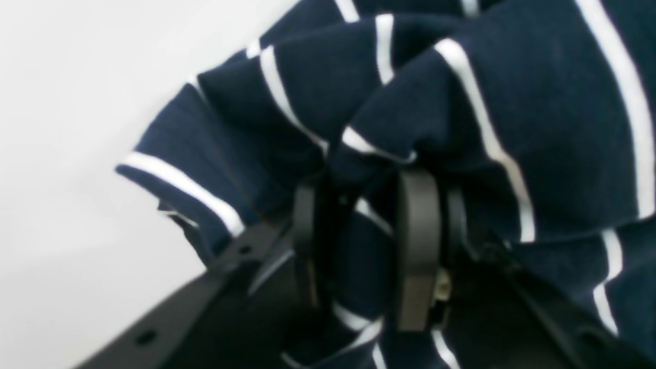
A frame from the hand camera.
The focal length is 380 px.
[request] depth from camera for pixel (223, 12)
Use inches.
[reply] 4.4 inches
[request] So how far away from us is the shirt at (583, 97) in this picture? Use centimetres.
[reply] 8.3 centimetres
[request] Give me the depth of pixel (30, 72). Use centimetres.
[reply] 13.2 centimetres
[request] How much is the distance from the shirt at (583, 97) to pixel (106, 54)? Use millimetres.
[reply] 133 millimetres
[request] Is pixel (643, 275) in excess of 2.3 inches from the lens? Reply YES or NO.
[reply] YES
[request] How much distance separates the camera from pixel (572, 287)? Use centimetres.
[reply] 10.4 centimetres
